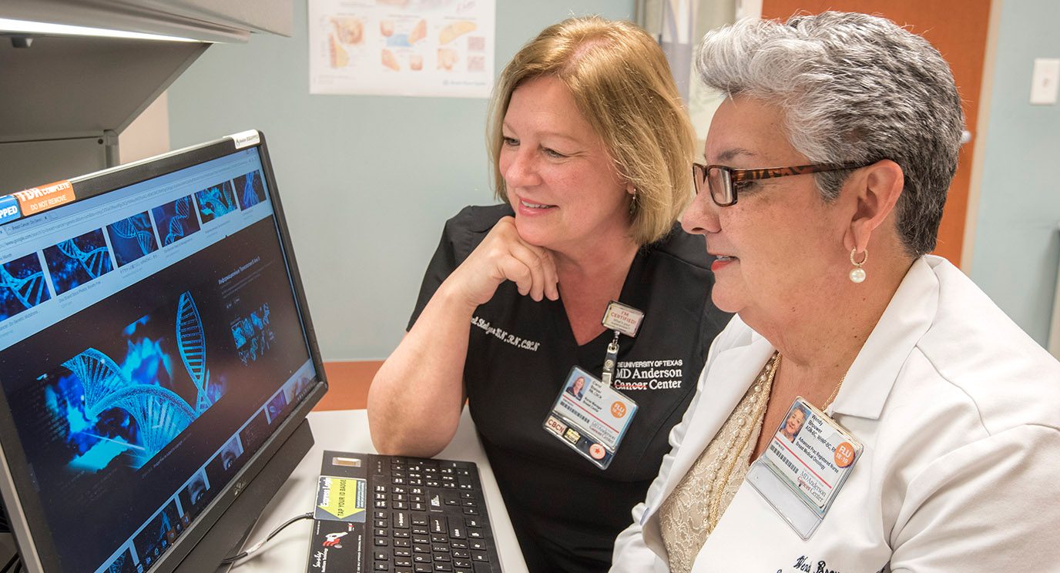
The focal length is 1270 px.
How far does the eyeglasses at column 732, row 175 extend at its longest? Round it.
14 cm

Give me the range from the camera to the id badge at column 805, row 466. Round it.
97 cm

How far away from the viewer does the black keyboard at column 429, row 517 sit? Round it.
105 cm

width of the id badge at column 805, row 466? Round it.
7 cm

